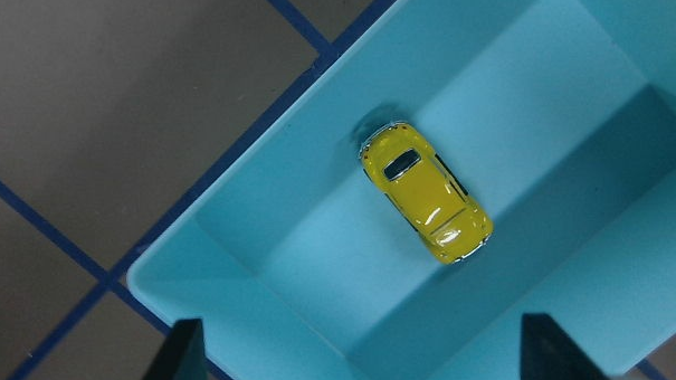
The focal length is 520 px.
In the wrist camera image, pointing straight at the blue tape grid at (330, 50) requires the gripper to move up.
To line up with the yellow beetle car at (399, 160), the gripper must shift right.
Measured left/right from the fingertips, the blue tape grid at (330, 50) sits 6 millimetres to the left.
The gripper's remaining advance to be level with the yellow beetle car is 173 millimetres.
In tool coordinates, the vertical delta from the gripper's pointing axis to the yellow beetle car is 26 millimetres up.
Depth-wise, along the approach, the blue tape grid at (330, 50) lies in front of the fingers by 207 millimetres.
